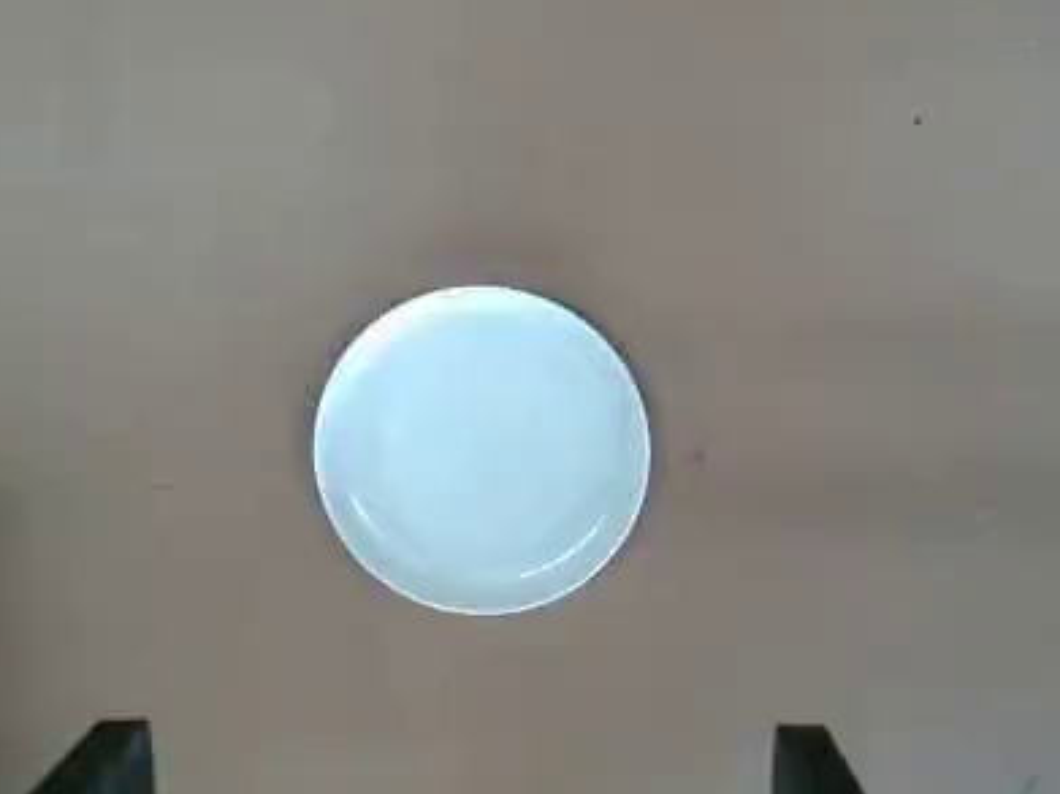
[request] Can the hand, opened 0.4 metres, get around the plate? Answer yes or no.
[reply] Yes
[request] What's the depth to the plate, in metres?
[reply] 0.587 metres
